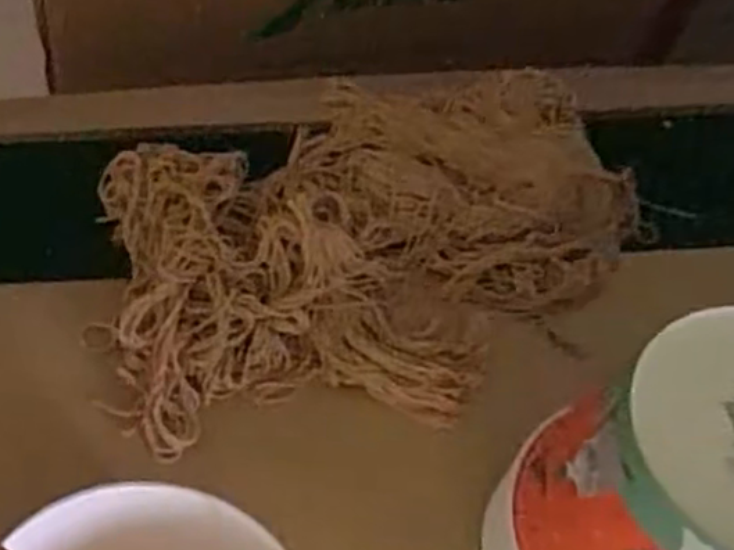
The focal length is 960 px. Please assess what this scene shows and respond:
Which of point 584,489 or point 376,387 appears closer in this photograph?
point 584,489

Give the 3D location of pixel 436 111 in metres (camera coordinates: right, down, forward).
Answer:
(0.050, -0.123, 0.741)

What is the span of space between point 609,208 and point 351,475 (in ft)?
0.89

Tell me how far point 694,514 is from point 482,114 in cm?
39.0

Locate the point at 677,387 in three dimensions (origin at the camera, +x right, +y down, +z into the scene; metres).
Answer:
(0.138, 0.051, 0.463)

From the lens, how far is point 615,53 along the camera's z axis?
2.803ft

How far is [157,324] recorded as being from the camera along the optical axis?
59.8 centimetres

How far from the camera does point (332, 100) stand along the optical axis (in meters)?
0.75

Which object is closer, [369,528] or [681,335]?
[681,335]

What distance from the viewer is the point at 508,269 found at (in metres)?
0.69

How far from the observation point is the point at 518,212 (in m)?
0.70

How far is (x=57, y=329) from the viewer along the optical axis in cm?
62.0

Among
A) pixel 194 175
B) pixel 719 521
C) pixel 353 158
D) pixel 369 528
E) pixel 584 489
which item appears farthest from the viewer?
pixel 353 158

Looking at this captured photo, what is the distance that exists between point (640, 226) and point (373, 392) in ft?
0.82

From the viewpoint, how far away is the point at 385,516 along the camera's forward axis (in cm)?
59.3

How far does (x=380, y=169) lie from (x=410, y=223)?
0.06 meters

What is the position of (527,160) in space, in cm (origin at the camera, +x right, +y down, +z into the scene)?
(11.3, -8.3, 72.0)

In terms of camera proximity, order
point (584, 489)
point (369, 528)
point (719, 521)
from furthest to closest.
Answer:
point (369, 528) → point (584, 489) → point (719, 521)

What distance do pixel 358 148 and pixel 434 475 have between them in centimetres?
25.8

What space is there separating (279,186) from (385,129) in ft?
0.34

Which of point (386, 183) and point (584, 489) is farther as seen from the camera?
point (386, 183)

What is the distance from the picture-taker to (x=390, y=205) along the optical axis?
0.70 m

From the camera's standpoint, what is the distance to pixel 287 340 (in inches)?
24.48
